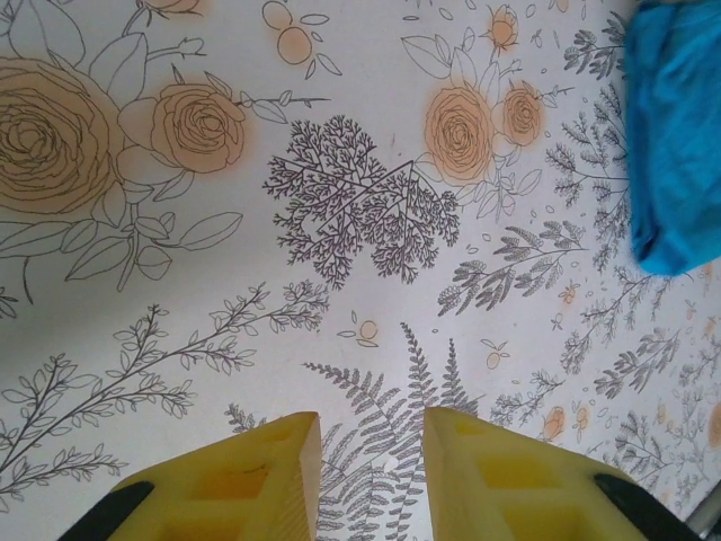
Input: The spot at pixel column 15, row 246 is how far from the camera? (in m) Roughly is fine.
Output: 0.11 m
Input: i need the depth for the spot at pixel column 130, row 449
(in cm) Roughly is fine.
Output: 13 cm
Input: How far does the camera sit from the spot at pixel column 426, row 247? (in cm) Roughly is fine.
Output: 18 cm
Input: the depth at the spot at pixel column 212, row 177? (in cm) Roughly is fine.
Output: 13 cm
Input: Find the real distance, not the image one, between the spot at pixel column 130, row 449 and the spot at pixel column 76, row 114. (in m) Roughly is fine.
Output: 0.09 m
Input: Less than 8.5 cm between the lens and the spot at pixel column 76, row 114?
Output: No
